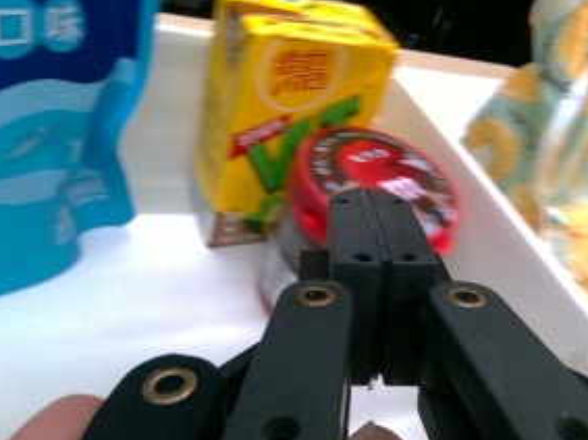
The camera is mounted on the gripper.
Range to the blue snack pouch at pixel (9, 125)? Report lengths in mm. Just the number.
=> 140
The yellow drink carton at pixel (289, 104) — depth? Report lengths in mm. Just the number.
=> 177
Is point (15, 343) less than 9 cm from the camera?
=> no
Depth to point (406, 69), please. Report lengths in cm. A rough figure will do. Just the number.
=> 45
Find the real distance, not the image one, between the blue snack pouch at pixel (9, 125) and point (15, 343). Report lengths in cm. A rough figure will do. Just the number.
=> 8
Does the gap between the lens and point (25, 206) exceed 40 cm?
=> no
